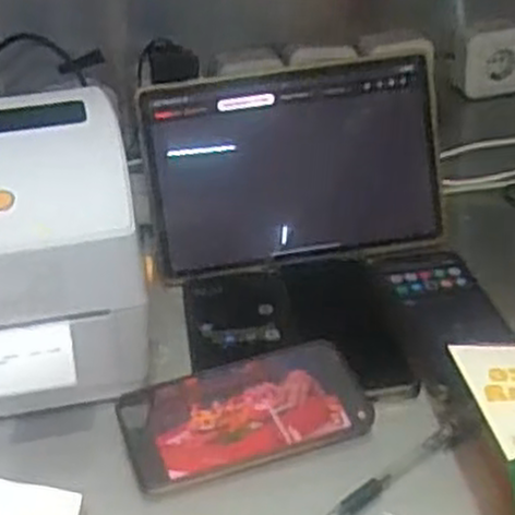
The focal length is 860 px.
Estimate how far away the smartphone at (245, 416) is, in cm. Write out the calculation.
Edges: (126, 448), (357, 380)
Real span across the view ≈ 16.2 cm
Span in the image = √((357 − 126)² + (448 − 380)²) = 241 px
Distance from the camera = focal length × real span / span in the image = 860 × 16.2 / 241 = 57.8 cm
